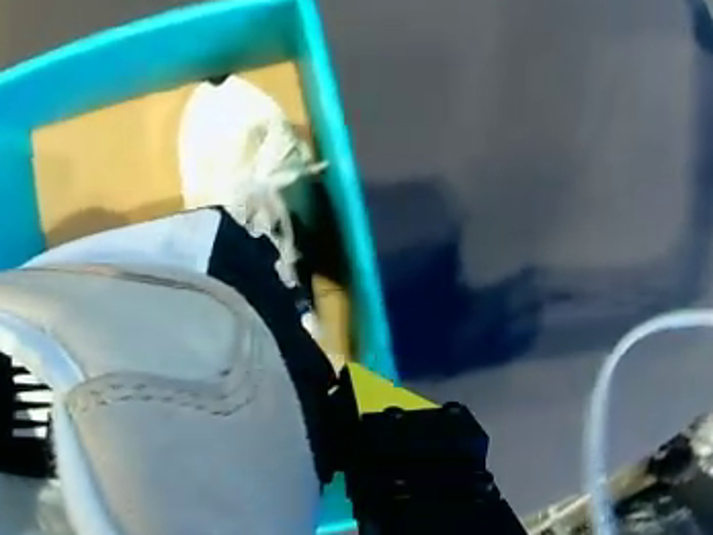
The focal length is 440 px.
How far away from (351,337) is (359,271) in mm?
136

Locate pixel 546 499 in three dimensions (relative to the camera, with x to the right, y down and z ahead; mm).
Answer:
(261, 321, 489)

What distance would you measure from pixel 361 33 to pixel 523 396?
41.4 centimetres

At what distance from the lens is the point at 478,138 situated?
39.1cm

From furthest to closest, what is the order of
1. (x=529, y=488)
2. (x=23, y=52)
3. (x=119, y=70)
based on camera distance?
(x=529, y=488) > (x=23, y=52) > (x=119, y=70)

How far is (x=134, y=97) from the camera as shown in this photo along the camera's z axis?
33.2 cm

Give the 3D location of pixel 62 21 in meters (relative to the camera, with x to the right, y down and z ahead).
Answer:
(-0.296, -0.241, 0.311)

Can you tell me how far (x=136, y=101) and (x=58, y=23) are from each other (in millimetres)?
140

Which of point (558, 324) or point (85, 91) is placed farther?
point (558, 324)

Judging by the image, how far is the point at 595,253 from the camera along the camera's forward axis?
432mm

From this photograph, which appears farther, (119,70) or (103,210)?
(103,210)

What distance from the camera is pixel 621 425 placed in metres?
0.488

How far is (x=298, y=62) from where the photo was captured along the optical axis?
12.91 inches

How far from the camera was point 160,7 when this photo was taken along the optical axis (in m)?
0.326

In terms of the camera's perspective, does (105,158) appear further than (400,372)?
No

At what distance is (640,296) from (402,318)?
0.311 meters

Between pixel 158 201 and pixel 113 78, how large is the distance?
0.120 metres

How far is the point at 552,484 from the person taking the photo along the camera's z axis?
485 mm

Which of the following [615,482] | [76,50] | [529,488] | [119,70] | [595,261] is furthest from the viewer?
[615,482]

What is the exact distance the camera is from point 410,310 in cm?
40.9

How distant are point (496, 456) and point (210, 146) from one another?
445 millimetres

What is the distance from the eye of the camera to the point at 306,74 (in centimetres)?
28.2

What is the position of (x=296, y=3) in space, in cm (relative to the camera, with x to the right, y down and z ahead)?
(-3.4, -15.8, 22.4)
